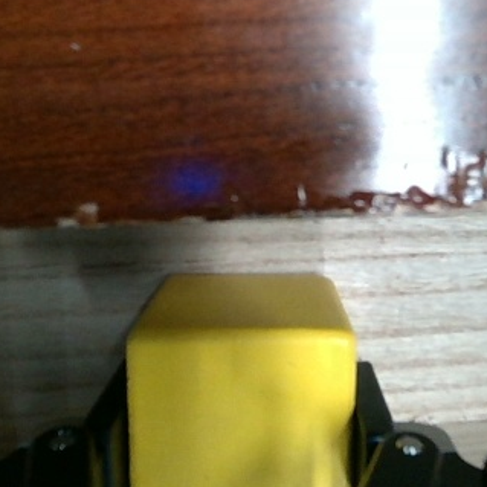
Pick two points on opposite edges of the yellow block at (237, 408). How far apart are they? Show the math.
Real size ≈ 4.9 cm
Edges: (129, 408), (353, 408)
Size in pixels = 353 − 129 = 224 px
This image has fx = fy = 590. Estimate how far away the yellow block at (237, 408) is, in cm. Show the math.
Distance = focal length × real size ÷ size in pixels = 590 × 4.9 ÷ 224 = 12.9 cm
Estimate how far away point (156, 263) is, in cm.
17.2
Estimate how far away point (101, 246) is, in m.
0.170
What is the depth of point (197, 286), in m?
0.160
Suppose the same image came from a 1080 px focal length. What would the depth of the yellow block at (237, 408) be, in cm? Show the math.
Distance = focal length × real size ÷ size in pixels = 1080 × 4.9 ÷ 224 = 23.6 cm
